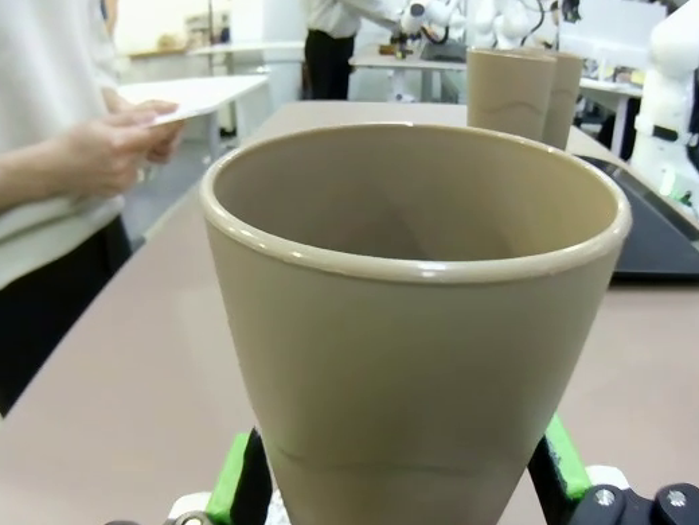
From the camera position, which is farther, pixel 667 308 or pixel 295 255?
pixel 667 308

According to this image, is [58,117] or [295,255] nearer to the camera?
[295,255]

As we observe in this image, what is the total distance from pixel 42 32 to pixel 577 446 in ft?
2.018

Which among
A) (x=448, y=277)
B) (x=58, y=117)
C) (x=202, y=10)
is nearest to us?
(x=448, y=277)

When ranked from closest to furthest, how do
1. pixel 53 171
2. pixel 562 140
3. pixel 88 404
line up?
pixel 88 404 < pixel 53 171 < pixel 562 140

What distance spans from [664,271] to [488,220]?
0.309 meters

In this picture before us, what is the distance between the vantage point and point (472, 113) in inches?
17.44

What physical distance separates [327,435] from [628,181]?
62.3 centimetres

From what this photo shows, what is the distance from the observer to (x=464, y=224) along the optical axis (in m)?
0.140

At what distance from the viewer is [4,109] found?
1.311 feet

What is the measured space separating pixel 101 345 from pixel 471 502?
279mm

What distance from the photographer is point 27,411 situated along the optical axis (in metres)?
0.237

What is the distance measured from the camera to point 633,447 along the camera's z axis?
0.706 feet

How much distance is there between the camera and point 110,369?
0.275 m

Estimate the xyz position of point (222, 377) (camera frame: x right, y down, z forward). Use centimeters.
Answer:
(-7.4, 6.6, 27.2)

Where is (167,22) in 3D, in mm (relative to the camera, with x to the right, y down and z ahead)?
(-1881, -2443, 4374)

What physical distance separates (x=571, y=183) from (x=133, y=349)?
278 millimetres

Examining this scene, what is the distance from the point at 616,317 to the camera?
1.054 ft

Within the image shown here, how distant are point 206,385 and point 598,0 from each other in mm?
2535

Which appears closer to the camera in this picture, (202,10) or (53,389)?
(53,389)

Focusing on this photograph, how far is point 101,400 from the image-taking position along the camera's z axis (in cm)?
25.2

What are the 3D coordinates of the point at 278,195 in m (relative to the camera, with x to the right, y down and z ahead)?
(-0.018, -0.017, 0.121)

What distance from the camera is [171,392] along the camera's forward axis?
261mm
